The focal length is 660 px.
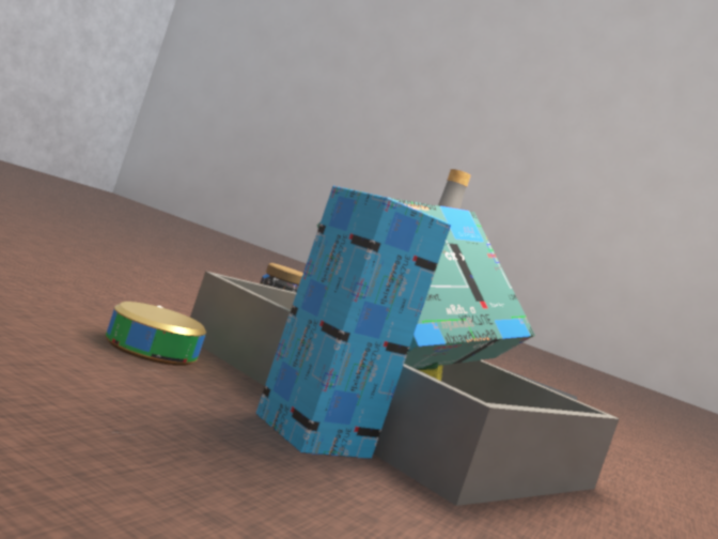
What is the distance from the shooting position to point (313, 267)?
52.1 centimetres

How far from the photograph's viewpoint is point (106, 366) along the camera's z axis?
0.528 metres

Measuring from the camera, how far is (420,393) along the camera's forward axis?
0.516 meters

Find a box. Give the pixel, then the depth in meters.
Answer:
[352,323], 0.478 meters

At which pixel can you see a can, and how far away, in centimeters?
(155,334), 57.9 centimeters

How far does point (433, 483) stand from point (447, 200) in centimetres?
50.6

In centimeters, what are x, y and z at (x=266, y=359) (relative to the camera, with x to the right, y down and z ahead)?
(-8.8, 8.7, 63.8)

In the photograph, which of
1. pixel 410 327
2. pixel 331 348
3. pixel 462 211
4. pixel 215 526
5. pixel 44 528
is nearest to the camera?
pixel 44 528

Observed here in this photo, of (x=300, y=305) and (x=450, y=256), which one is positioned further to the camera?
(x=450, y=256)

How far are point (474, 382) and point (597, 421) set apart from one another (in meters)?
0.171

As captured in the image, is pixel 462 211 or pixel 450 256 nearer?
pixel 450 256

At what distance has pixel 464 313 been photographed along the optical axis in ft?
2.078

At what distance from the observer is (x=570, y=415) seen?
57.7 cm

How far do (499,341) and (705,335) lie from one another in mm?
2272

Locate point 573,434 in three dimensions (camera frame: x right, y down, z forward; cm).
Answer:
(19.2, 14.8, 59.3)

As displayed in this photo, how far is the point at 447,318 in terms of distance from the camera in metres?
0.610

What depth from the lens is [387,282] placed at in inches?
19.24

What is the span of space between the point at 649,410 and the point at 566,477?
4.131 ft

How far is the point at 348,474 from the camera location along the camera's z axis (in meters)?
0.467
